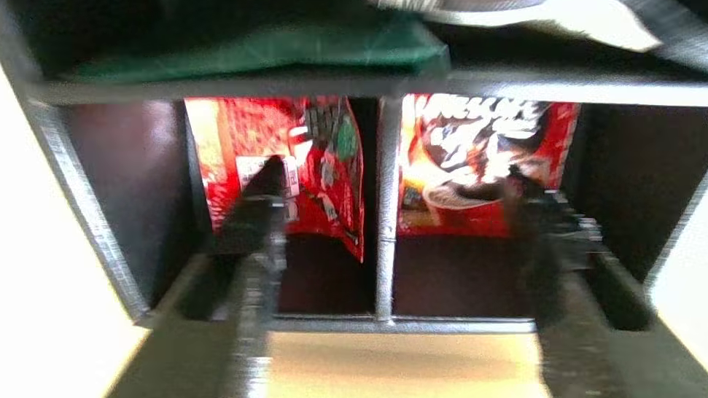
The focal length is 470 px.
From the camera's viewpoint, the closer of the surface at <613, 119> and the surface at <324, 229> is the surface at <613, 119>.
From the camera's viewpoint, the closer of the surface at <9, 236> and the surface at <597, 175> is the surface at <597, 175>.
The surface at <207, 150> sits 18.6 cm from the camera.
Going straight from the surface at <415, 215> to the surface at <324, 229> covers 3.9 cm.
The range from the camera to the surface at <415, 215> is 19.8 cm.
